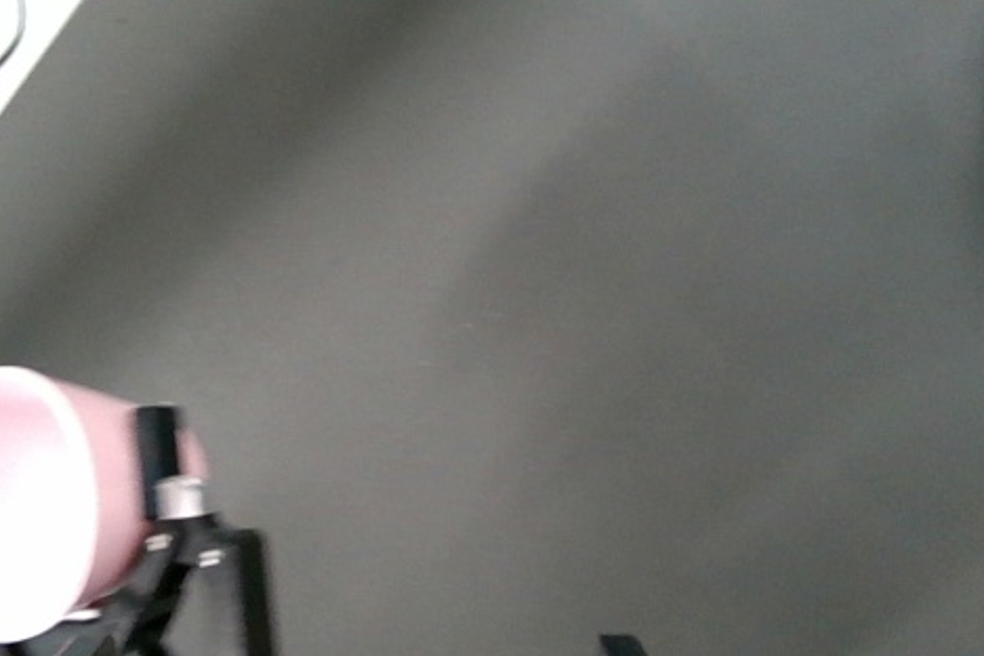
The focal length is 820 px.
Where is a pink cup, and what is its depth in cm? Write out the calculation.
Position in the image: (11, 501)
Opposite edges: (8, 366), (32, 636)
Size in the image = √((32 − 8)² + (636 − 366)²) = 271 px
Real size ≈ 8.9 cm
Depth = focal length × real size ÷ size in the image = 820 × 8.9 ÷ 271 = 26.9 cm
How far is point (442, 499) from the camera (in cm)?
63.6
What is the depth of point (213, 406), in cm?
64.7
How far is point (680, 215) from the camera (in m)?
0.571
